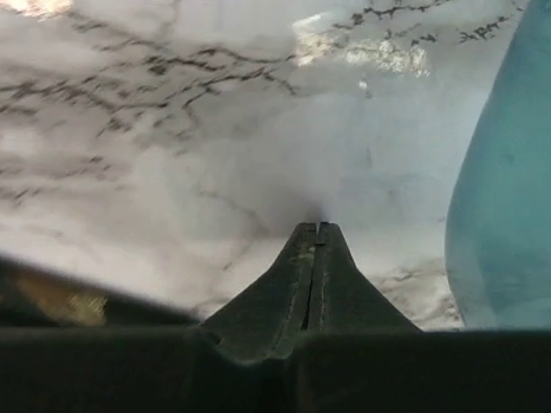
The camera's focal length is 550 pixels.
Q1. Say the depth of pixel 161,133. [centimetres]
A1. about 13 centimetres

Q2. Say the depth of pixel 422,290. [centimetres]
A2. about 18 centimetres

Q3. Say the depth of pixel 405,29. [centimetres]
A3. about 12 centimetres

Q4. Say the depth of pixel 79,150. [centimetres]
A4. about 13 centimetres

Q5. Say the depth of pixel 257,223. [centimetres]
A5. about 15 centimetres

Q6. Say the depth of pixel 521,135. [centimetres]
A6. about 15 centimetres

